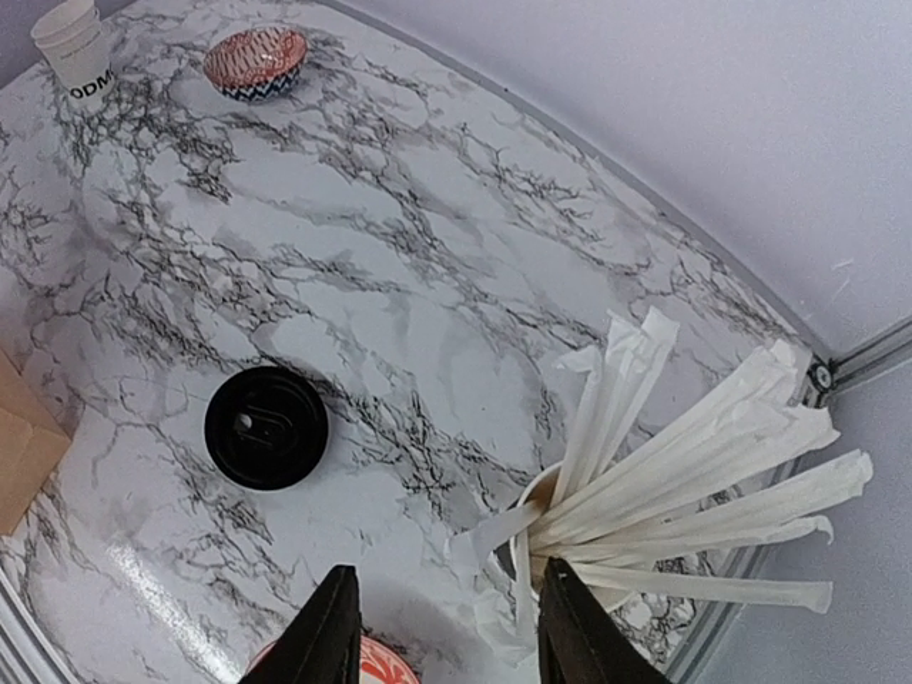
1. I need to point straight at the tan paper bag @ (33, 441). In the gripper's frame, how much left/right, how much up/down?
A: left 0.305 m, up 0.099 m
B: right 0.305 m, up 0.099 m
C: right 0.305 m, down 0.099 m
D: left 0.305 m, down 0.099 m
D
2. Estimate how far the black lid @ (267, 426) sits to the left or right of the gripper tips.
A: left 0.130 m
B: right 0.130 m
A
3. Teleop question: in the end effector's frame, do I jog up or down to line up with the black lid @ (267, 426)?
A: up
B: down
B
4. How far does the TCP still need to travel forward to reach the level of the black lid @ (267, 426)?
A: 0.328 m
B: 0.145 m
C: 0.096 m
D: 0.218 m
D
